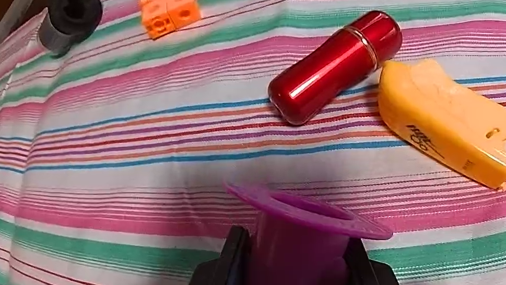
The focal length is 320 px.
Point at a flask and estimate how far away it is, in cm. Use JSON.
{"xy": [336, 68], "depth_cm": 14.1}
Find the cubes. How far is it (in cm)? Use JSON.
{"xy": [166, 8], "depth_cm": 19.4}
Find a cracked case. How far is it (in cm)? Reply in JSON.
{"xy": [446, 120], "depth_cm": 11.4}
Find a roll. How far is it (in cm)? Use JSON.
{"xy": [70, 18], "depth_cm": 22.1}
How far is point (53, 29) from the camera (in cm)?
21.9
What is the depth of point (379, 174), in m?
0.14
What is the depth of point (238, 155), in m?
0.15
